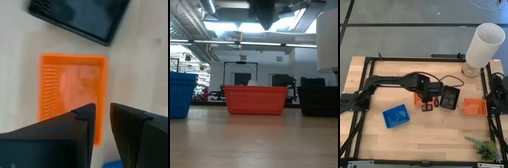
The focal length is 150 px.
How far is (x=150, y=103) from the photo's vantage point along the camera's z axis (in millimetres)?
305

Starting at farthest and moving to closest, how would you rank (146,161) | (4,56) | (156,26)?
(4,56)
(156,26)
(146,161)

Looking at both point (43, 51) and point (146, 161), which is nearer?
point (146, 161)

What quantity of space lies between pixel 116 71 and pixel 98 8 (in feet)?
0.417

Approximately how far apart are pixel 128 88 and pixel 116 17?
0.473ft

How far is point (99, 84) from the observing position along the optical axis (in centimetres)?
31.1

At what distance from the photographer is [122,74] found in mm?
306

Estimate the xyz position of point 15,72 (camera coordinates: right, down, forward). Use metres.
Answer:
(-0.154, -0.026, 0.343)

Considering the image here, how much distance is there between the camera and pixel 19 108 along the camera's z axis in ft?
1.147

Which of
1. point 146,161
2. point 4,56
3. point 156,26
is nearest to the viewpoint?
point 146,161

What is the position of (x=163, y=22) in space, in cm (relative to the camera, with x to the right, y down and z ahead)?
(15.4, -11.9, 28.5)

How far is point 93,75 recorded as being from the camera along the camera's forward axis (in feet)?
1.022

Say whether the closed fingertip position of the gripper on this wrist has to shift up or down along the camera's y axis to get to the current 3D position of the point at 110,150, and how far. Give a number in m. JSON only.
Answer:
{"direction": "down", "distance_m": 0.121}

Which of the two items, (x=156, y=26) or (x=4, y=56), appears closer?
(x=156, y=26)

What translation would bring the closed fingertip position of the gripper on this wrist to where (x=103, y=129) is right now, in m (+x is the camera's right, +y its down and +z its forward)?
(0.027, 0.075, 0.206)

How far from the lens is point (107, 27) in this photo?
0.301 meters

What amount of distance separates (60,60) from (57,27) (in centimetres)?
7.5

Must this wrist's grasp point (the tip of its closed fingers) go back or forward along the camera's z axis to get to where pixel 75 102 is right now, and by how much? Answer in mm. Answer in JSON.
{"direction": "forward", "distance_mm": 209}

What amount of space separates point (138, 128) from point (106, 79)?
0.248 meters

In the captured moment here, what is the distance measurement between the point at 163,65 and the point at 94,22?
0.526 feet

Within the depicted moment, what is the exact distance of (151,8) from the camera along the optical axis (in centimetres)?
28.7

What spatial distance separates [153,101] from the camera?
0.997 feet

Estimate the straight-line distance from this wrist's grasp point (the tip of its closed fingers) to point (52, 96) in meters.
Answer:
0.213

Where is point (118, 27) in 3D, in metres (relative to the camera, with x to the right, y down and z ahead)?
(0.068, -0.113, 0.298)

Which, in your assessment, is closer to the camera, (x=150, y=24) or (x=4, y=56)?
(x=150, y=24)

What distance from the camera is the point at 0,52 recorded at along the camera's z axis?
13.49 inches

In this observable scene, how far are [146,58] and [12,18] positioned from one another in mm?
294
